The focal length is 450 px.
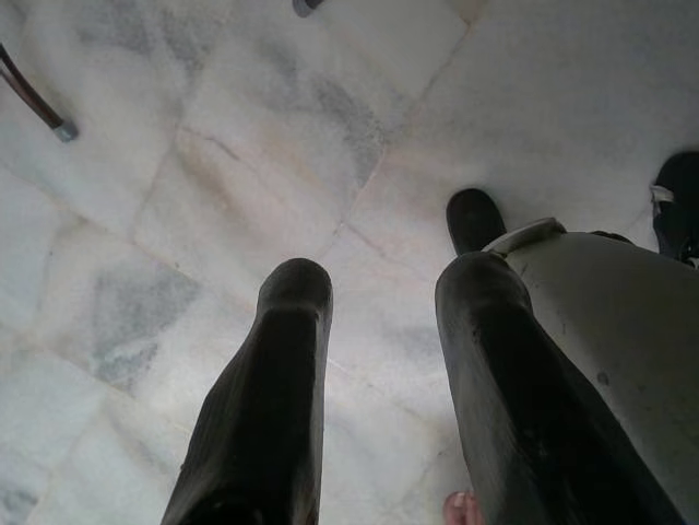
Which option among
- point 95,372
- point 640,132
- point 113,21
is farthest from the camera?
point 95,372

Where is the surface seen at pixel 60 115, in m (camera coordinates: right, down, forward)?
(-0.424, -0.210, 0.643)

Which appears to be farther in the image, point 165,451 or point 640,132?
point 165,451

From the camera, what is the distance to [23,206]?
2.242ft

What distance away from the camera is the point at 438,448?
655 millimetres

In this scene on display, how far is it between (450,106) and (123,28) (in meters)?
0.455

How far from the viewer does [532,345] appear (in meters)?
0.068

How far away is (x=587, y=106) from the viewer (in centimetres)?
55.1

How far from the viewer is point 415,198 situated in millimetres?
591

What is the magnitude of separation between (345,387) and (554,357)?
2.021 ft

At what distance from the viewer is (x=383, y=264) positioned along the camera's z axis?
614mm

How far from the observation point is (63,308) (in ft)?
2.328

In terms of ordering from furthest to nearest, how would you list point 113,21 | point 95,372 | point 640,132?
1. point 95,372
2. point 113,21
3. point 640,132

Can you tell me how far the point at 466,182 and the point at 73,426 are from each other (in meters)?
0.752

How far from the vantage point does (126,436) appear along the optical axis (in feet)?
2.428

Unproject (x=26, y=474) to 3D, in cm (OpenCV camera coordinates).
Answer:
(-58.1, 38.1, 79.1)

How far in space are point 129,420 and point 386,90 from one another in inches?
25.83

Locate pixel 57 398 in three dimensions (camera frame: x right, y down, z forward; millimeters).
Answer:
(-498, 233, 746)

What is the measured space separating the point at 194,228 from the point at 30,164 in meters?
0.275

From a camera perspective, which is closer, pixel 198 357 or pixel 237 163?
pixel 237 163

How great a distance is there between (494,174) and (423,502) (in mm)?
495

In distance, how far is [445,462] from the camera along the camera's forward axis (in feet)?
2.157

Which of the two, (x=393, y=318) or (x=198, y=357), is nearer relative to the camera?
(x=393, y=318)
